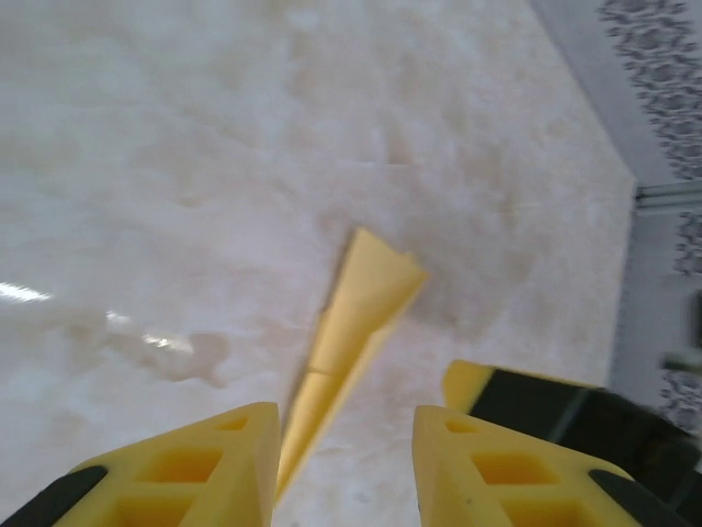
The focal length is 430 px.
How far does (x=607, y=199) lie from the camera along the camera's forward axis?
0.582m

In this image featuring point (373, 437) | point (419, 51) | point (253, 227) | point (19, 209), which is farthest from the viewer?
point (419, 51)

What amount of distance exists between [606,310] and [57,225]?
0.633m

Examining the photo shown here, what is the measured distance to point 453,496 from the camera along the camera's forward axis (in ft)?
0.208

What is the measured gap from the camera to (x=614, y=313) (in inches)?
23.96

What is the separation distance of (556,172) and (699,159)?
0.341 metres

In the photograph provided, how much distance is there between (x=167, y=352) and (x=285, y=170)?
0.383 ft

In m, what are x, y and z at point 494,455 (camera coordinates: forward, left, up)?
(0.070, -0.025, -0.031)

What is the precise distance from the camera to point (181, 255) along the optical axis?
210mm

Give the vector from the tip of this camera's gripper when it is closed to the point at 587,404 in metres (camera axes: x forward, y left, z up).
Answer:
(0.062, -0.088, -0.016)

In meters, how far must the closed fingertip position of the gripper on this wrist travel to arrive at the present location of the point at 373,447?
0.223

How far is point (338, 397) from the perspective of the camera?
0.276 metres

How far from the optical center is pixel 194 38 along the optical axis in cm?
21.1

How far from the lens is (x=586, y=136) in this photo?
533 mm

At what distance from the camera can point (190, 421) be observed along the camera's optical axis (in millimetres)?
214

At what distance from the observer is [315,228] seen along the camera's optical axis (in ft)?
0.858

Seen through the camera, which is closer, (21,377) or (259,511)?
(259,511)

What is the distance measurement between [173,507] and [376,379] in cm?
24.9

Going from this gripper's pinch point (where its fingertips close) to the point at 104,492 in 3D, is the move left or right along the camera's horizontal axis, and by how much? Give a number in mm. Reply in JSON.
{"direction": "left", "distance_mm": 33}

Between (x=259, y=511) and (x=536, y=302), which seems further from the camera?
(x=536, y=302)

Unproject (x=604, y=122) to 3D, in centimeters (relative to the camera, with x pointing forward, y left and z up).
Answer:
(58.0, -35.4, 19.6)

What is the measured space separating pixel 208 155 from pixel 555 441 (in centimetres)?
19.8

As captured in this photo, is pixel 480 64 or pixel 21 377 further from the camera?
pixel 480 64

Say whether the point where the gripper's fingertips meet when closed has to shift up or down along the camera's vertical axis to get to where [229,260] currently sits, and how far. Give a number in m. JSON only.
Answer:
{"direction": "up", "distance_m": 0.038}

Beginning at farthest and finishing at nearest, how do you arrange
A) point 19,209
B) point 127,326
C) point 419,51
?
point 419,51 > point 127,326 > point 19,209

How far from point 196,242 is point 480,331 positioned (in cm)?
26.7

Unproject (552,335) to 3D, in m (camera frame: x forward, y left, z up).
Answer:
(0.478, -0.232, -0.076)
